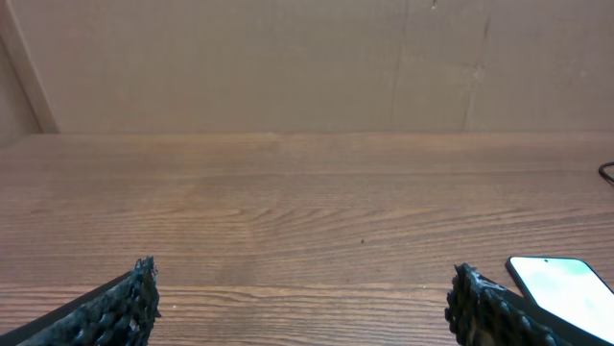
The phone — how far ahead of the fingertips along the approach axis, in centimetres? The phone is 14.4 cm ahead.
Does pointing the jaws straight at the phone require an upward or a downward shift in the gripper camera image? In the picture, down.
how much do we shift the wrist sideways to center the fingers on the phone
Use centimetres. Roughly 23.6 cm to the right for the phone.
